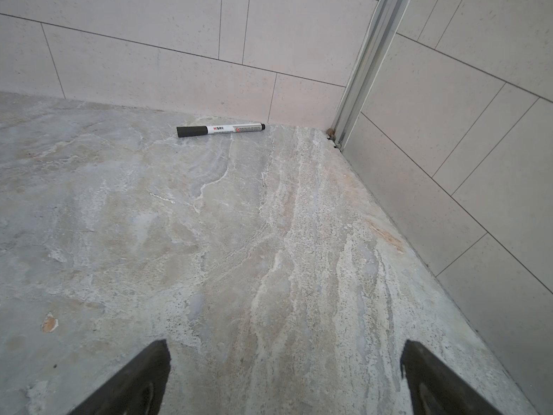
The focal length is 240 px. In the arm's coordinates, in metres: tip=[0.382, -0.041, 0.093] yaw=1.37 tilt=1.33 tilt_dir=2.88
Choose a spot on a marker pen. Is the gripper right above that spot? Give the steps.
Marker pen: pixel (219, 130)
Going straight down, the gripper lands at: (255, 402)
Gap right in the picture ≈ -0.086 m
Gap up in the picture ≈ 0.311 m
Picture right, in the arm's axes = (cos(yaw), sin(yaw)) = (cos(1.37), sin(1.37)) = (0.199, 0.980)
Picture up, in the arm's axes = (-sin(yaw), cos(yaw)) = (-0.980, 0.199)
Move = gap right · picture right + gap up · picture up = -0.086 · (0.199, 0.980) + 0.311 · (-0.980, 0.199) = (-0.322, -0.022) m
Target = tip + move = (0.382, -0.041) + (-0.322, -0.022) = (0.060, -0.063) m
Length of the move = √((-0.322)² + (-0.022)²) = 0.323 m
Lined up (within 0.02 m)? 0.323 ≥ 0.02, so no
